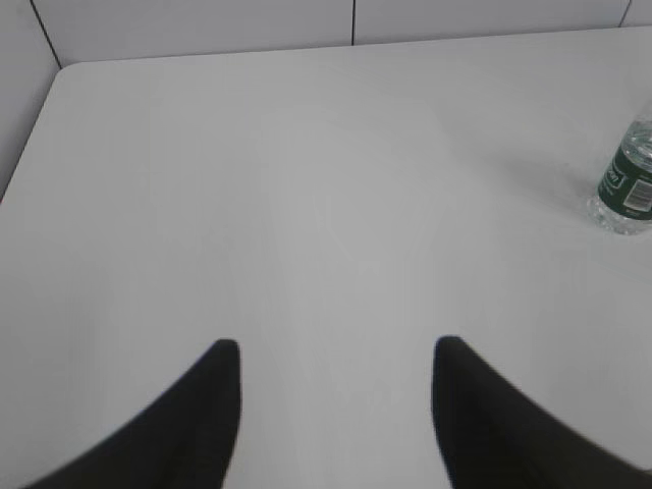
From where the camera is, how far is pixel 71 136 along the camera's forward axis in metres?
0.575

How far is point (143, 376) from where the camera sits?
0.374 meters

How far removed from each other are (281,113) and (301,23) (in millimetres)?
153

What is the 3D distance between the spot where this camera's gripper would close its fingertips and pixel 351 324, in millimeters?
282

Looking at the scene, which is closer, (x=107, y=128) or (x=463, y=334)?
(x=463, y=334)

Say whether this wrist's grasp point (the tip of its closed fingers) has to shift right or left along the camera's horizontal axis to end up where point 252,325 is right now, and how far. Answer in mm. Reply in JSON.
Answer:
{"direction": "left", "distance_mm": 62}

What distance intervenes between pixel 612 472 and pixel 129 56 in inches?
28.86

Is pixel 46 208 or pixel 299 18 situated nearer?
pixel 46 208

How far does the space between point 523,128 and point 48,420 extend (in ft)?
1.701

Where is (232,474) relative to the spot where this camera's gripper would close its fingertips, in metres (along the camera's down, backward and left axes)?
(0.124, -0.207, 0.063)

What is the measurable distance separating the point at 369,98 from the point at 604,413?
0.408 meters

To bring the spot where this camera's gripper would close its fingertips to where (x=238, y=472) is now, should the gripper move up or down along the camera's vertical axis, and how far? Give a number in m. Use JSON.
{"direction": "down", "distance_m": 0.123}

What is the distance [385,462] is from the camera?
32.9 cm

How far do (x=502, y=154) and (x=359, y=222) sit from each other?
0.179 metres

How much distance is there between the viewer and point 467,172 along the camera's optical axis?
0.510 meters

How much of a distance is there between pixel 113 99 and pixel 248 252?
313mm

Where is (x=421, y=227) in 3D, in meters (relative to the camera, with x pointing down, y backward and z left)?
(0.000, -0.463, -0.088)

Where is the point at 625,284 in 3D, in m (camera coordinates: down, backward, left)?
(0.047, -0.415, -0.245)

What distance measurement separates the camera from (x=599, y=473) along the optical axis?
6.8cm

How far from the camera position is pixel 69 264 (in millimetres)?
449

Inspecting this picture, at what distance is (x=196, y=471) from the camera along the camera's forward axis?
8.6 centimetres

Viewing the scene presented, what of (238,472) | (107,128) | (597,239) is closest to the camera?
(238,472)

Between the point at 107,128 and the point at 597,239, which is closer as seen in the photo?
the point at 597,239

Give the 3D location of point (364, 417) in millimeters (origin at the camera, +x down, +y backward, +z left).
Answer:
(131, -348, -26)

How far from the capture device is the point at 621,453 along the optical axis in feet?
1.072

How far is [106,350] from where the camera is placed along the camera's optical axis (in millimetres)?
390

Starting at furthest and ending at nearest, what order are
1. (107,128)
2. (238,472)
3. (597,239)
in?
(107,128), (597,239), (238,472)
